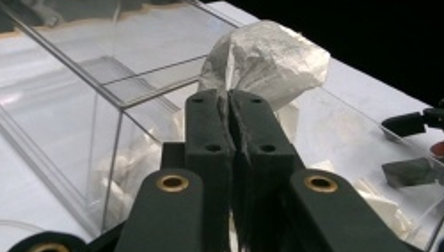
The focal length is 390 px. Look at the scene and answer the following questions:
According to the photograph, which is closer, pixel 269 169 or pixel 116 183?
pixel 269 169

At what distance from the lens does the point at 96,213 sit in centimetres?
23.1

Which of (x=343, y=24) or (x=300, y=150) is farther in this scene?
(x=343, y=24)

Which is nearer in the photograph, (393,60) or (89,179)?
(89,179)

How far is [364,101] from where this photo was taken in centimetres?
51.3

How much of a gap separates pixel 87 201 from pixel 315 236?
19.8cm

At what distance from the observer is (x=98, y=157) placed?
0.208 meters

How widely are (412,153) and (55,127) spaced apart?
223 mm

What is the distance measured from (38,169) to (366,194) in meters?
0.219

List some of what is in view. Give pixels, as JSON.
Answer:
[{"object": "clear box", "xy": [75, 66]}, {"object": "crumpled silvery wrapper", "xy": [265, 63]}]

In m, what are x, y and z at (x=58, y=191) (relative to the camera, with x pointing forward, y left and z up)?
(0.259, 0.113, -0.045)

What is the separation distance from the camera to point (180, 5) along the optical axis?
33.3cm

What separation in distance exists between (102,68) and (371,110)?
0.332 m

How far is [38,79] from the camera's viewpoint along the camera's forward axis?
22.5 cm

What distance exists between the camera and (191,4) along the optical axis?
0.325 metres

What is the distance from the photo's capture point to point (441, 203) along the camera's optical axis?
0.244 metres

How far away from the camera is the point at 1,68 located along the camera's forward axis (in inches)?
10.00

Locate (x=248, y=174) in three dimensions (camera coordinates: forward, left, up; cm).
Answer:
(8.0, -0.5, -1.0)
